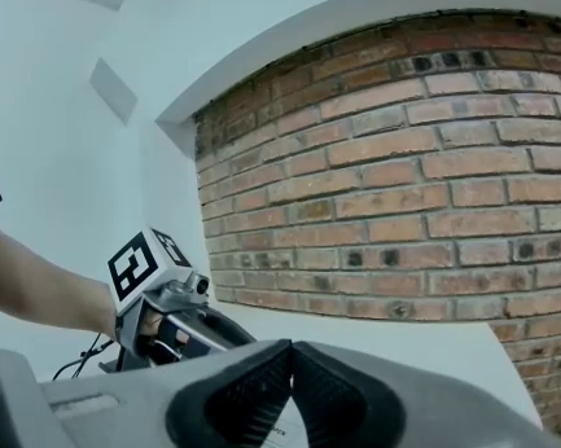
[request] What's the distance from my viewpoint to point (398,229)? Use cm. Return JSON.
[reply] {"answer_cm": 36.8}
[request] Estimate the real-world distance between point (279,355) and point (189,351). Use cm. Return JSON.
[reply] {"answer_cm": 10.1}
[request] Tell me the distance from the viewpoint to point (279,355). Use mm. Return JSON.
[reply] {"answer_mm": 84}
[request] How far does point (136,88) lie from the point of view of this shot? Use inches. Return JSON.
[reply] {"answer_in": 21.0}
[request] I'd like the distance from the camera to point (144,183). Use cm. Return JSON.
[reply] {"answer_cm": 56.1}
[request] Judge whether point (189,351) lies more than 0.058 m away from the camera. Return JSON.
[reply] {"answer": true}
